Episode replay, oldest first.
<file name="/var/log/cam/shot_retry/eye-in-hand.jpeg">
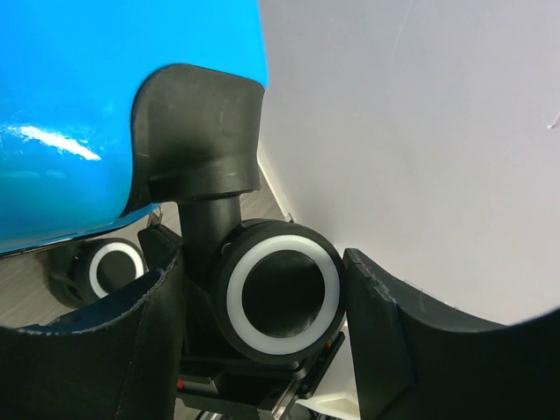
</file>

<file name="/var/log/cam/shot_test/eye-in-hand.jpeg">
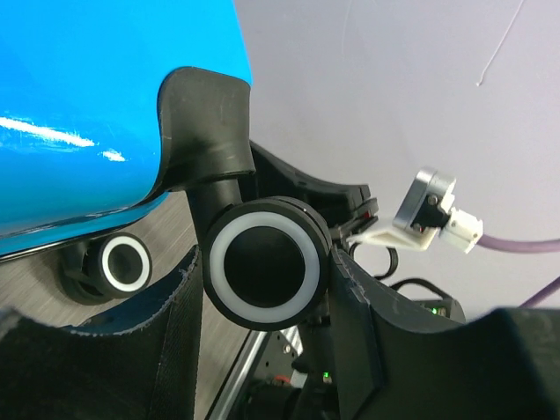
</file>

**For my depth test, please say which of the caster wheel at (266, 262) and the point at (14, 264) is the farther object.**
The point at (14, 264)

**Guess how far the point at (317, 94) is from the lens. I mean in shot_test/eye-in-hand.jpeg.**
0.471 meters

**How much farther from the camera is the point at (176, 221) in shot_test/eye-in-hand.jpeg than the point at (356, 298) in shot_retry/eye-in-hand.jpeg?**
0.301 meters

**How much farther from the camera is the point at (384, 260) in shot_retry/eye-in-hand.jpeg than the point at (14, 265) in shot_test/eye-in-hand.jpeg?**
0.266 meters

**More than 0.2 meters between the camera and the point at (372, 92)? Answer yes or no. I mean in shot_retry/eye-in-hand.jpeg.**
Yes

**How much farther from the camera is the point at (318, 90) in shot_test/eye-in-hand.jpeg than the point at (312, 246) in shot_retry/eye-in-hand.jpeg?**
0.343 meters

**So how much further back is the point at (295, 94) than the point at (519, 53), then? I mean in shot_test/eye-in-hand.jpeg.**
0.115 meters

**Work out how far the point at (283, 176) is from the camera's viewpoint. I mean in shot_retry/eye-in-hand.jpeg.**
0.529 meters

